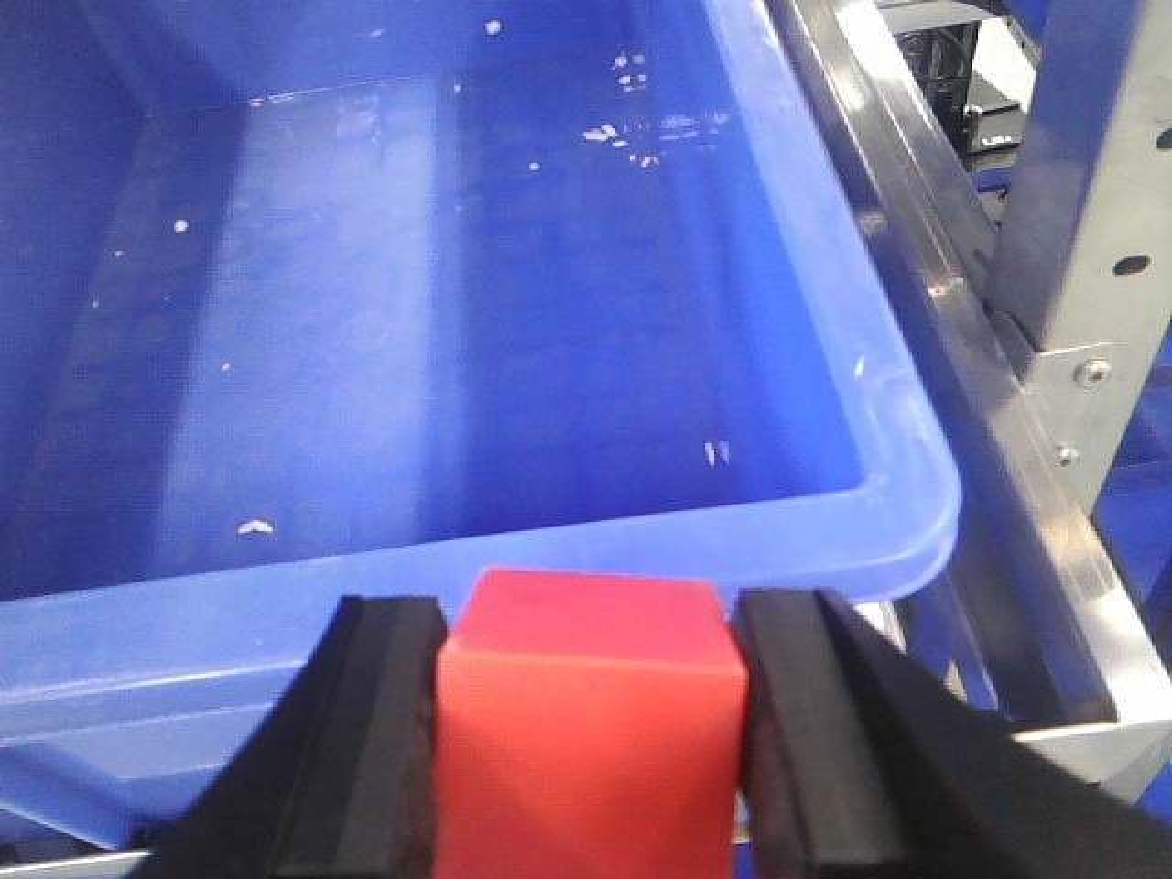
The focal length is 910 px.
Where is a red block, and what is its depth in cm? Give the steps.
Pixel: (592, 691)
Edges: (438, 725), (740, 725)
Apparent size = 740 - 438 = 302 px
Real size ≈ 3.2 cm
Depth = focal length * real size / apparent size = 910 * 3.2 / 302 = 9.6 cm
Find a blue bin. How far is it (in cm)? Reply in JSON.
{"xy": [396, 297], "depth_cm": 46.0}
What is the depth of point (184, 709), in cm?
17.4
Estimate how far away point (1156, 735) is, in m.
0.286
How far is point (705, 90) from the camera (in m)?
0.317
